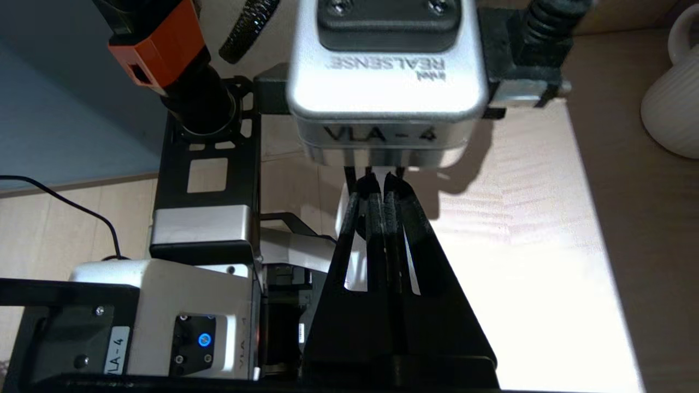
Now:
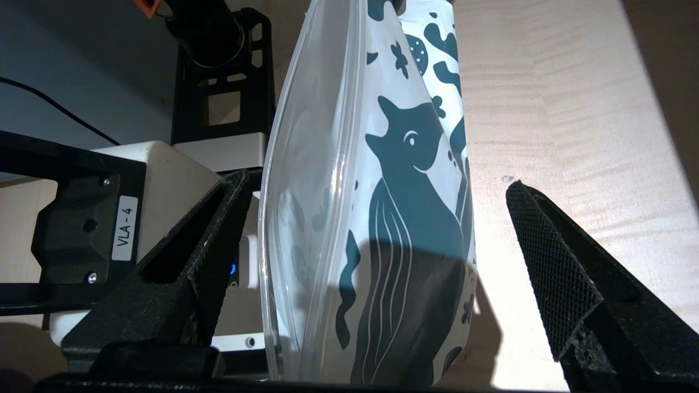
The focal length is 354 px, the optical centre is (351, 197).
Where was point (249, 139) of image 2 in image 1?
[233, 211]
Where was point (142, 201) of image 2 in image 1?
[134, 328]
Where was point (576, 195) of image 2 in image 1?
[533, 325]
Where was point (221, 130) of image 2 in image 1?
[205, 198]
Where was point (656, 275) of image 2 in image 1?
out of view
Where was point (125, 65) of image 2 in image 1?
[109, 100]
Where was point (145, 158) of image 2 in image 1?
[139, 283]
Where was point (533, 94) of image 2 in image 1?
[500, 223]
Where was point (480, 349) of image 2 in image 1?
out of view
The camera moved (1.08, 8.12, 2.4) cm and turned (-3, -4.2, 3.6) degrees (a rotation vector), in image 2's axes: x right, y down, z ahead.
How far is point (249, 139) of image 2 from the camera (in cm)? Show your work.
Match in image 1: (233, 211)
Lens distortion: small
Corrected for the turn = (233, 211) rotated by (3, 4.2, -3.6) degrees = (262, 199)
Shift in y = 199 − 139 = 60 px
Pixels from centre = 199 − 197 = 2 px
Depth = (focal length × move down − pixels from centre × move ahead) ÷ shift = (354 × 8.12 − 2 × 2.4) ÷ 60 = (2874.48 − 4.8) ÷ 60 = 2869.68 ÷ 60 = 47.8 cm
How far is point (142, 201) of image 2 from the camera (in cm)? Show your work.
Match in image 1: (134, 328)
Lens distortion: small
Corrected for the turn = (134, 328) rotated by (3, 4.2, -3.6) degrees = (179, 314)
Shift in y = 314 − 201 = 113 px
Pixels from centre = 314 − 197 = 117 px
Depth = (focal length × move down − pixels from centre × move ahead) ÷ shift = (354 × 8.12 − 117 × 2.4) ÷ 113 = (2874.48 − 280.8) ÷ 113 = 2593.68 ÷ 113 = 23.0 cm
